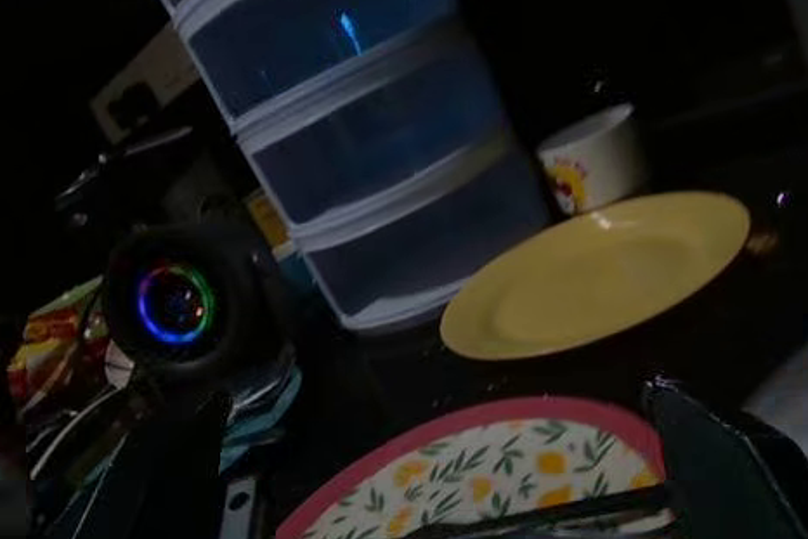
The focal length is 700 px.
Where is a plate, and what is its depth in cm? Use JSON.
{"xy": [623, 262], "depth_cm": 50.6}
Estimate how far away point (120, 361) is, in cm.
89.6
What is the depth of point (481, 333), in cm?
49.4
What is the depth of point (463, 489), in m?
0.339
